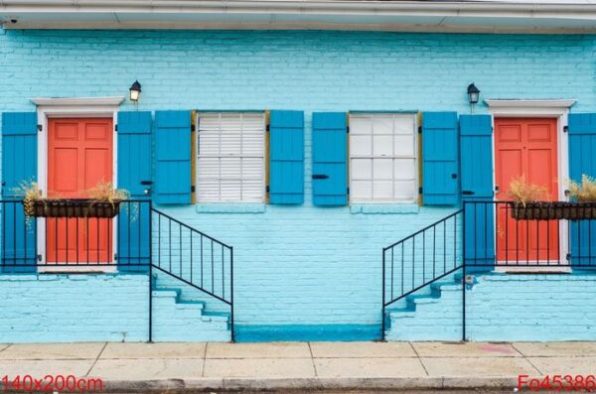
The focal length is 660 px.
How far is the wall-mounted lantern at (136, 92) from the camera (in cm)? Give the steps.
Opposite edges: (136, 80), (136, 101)
Actual size ≈ 28.1 cm
Size in the image = 101 - 80 = 21 px
Depth = focal length * actual size / size in the image = 660 * 28.1 / 21 = 883.1 cm
